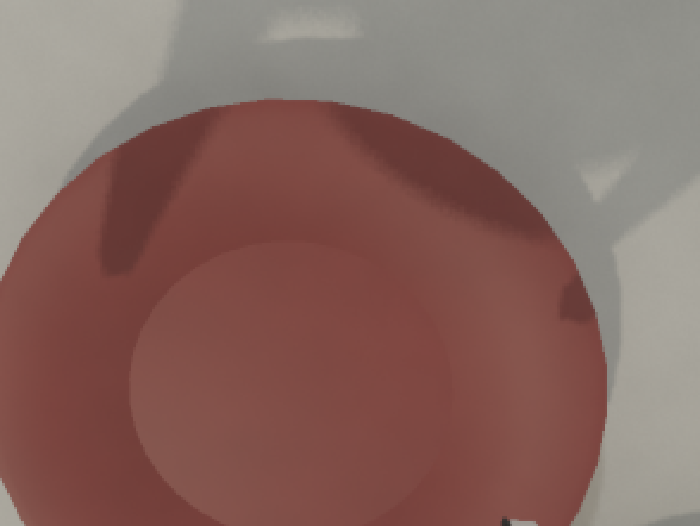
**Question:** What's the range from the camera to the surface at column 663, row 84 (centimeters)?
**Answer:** Close to 16.9 cm.

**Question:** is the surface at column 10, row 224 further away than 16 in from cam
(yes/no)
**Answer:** No.

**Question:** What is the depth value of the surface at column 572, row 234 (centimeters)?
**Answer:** The surface at column 572, row 234 sits about 17.6 cm away.

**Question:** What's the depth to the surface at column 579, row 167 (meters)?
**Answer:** Somewhere near 0.172 m.

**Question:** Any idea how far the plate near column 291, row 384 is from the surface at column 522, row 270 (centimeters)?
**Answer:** About 6.0 cm, straight-line.

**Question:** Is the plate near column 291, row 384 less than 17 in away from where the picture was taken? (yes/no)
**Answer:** Yes.

